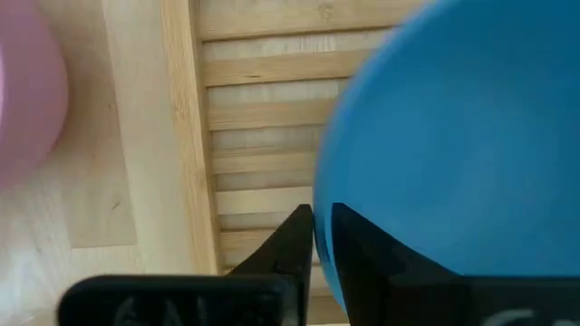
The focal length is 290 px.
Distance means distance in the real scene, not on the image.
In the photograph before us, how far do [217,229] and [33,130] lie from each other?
0.109m

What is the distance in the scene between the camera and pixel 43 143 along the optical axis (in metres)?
0.153

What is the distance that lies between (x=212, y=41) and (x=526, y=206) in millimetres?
189

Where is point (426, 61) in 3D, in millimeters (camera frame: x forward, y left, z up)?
(116, -54, 41)

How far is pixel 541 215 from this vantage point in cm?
13.7

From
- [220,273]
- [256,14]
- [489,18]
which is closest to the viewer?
[489,18]

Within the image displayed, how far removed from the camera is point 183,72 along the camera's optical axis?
166 mm

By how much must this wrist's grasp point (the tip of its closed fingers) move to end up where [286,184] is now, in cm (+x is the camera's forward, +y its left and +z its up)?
(7.8, 1.4, 0.6)

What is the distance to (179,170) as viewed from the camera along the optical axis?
0.572ft

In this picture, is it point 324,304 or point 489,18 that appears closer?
point 489,18

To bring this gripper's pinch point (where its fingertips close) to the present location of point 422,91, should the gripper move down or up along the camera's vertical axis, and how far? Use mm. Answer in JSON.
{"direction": "up", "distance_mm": 49}

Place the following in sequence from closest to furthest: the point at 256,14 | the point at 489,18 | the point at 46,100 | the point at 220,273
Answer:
1. the point at 489,18
2. the point at 46,100
3. the point at 256,14
4. the point at 220,273

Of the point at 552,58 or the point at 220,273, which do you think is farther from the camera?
the point at 220,273

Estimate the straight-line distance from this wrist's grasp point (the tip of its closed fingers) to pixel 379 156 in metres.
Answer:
0.040

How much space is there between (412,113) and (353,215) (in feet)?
0.206

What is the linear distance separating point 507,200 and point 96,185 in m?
0.242

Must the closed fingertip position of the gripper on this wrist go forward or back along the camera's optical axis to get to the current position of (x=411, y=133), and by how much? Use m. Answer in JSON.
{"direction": "forward", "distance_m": 0.021}

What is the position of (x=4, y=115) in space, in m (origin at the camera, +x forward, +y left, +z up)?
(0.117, 0.116, 0.020)

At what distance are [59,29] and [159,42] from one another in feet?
0.213

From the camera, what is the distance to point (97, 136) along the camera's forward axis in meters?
0.190

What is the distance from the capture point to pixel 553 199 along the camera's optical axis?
5.34 inches

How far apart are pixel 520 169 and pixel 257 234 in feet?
0.489

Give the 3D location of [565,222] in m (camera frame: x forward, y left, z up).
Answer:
(0.134, -0.127, -0.027)

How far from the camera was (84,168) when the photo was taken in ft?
0.636

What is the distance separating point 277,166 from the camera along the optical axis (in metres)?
0.185

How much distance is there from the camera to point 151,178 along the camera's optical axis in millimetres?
193
